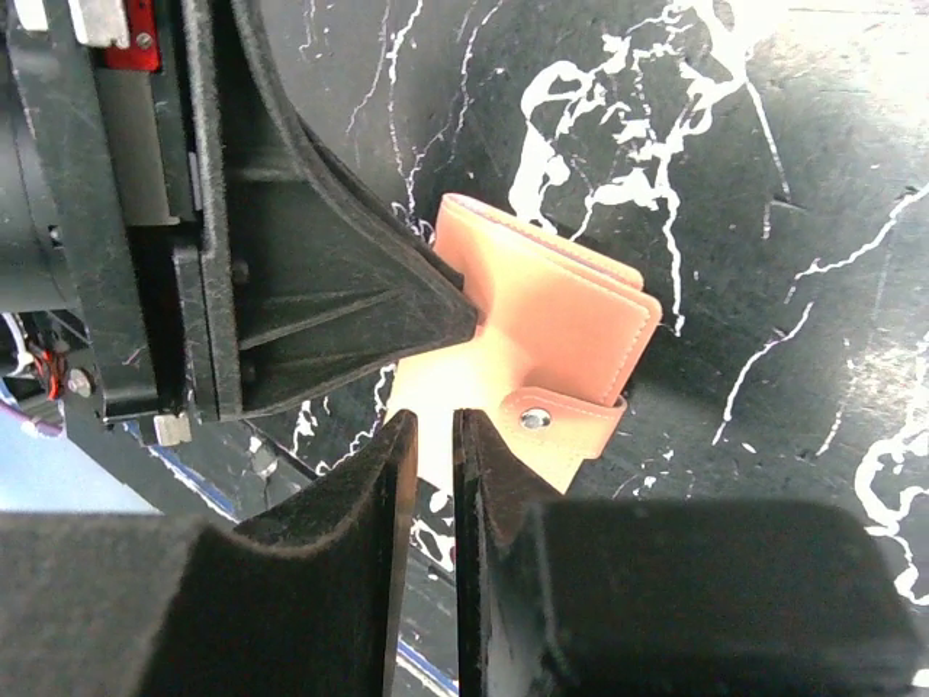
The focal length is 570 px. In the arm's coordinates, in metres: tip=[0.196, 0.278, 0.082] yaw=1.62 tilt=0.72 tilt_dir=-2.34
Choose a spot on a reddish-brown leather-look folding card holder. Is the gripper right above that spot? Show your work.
Reddish-brown leather-look folding card holder: pixel (569, 320)
Where the gripper would land: (516, 356)
Gap right in the image ≈ 0.017 m
Gap up in the image ≈ 0.015 m
Image right, in the arm's axes = (cos(yaw), sin(yaw)) = (cos(1.62), sin(1.62)) = (-0.049, 0.999)
Image up, in the arm's axes = (-sin(yaw), cos(yaw)) = (-0.999, -0.049)
Move = gap right * image right + gap up * image up = 0.017 * (-0.049, 0.999) + 0.015 * (-0.999, -0.049) = (-0.016, 0.016) m
New position = tip + move = (0.196, 0.278) + (-0.016, 0.016) = (0.180, 0.294) m
Length of the move = sqrt((-0.016)^2 + 0.016^2) = 0.023 m
Lined up (within 0.02 m)? 0.023 >= 0.02, so no
